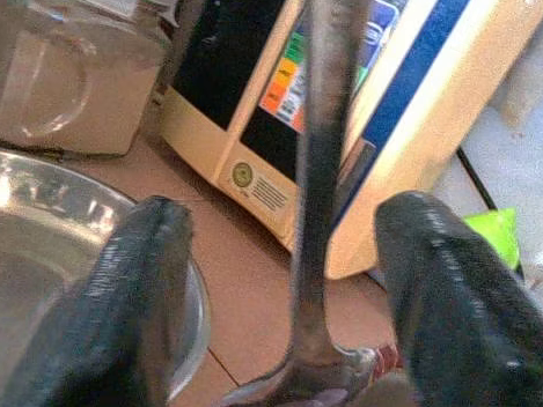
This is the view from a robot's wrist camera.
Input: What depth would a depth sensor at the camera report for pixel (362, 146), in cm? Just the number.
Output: 30.0
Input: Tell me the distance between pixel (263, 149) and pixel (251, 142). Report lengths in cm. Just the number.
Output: 1.2
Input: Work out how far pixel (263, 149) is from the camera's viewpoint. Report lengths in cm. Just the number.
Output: 34.2
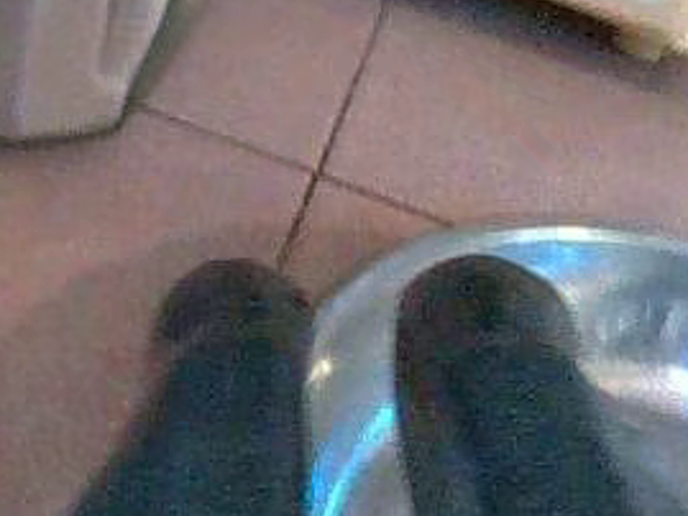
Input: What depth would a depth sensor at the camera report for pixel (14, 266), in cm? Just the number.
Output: 19.8
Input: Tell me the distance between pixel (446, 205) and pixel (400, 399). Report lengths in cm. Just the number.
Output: 16.9
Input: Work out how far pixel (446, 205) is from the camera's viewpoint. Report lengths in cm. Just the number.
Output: 25.9
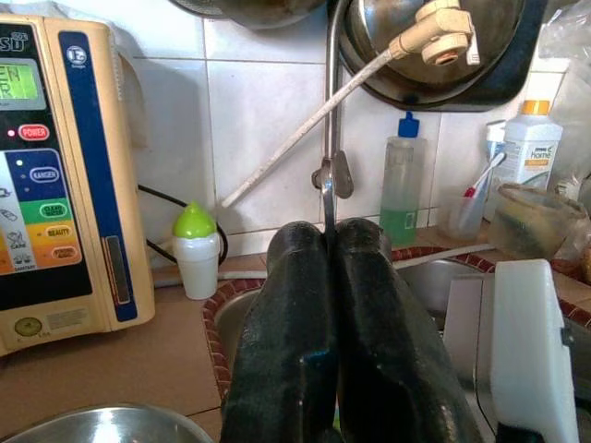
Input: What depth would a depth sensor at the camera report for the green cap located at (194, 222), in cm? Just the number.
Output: 41.6
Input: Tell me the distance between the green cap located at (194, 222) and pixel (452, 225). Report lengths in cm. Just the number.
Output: 44.1
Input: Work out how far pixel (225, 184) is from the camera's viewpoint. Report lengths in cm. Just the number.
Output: 51.8
